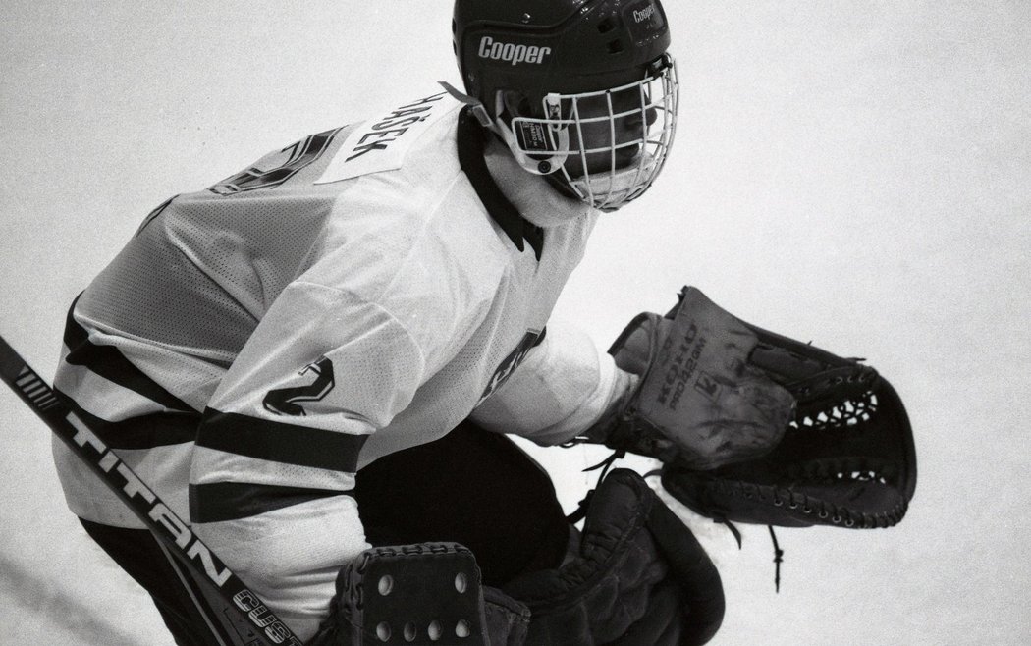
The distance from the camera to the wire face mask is 5.6 feet.
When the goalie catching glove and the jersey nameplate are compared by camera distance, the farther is the goalie catching glove.
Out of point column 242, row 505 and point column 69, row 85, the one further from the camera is point column 69, row 85.
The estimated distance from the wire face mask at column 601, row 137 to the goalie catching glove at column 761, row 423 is 2.1 feet.
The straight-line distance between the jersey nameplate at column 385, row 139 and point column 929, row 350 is 3.2 feet.
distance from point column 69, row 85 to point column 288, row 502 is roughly 3.7 feet
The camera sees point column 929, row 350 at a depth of 7.7 feet.
